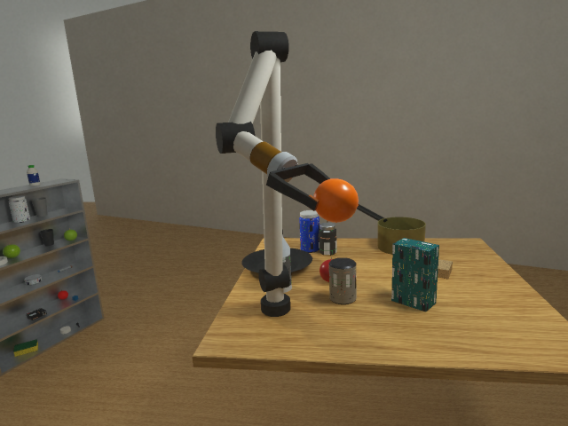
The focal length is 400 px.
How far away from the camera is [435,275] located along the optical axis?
3.337ft

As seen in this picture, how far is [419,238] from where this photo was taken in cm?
138.4

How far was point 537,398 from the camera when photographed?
176.4cm

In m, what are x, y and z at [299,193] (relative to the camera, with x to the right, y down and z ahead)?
(0.025, -0.033, 0.648)

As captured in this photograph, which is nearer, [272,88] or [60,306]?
[272,88]

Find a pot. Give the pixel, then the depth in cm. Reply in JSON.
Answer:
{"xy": [394, 234], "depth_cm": 138.1}

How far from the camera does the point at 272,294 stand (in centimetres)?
102.1

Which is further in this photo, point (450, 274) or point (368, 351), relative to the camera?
point (450, 274)

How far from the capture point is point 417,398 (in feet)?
5.906

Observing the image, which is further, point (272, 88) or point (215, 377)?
point (215, 377)

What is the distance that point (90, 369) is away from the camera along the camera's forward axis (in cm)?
212.2

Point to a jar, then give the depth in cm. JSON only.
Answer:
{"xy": [327, 239], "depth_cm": 140.4}

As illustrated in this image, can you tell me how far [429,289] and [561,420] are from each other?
1.206 meters

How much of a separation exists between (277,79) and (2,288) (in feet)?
7.276

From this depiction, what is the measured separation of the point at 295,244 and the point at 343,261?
0.499 m

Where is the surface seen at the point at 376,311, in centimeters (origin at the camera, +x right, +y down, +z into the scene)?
(24.1, 25.5, 102.7)

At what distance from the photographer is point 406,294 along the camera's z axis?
103.8cm

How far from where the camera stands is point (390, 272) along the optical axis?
1.254 metres

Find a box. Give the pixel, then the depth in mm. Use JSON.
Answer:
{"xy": [414, 273], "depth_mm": 1007}

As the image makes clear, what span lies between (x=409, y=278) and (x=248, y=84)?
2.047 feet

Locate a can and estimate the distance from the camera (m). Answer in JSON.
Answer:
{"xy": [343, 280], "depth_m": 1.046}
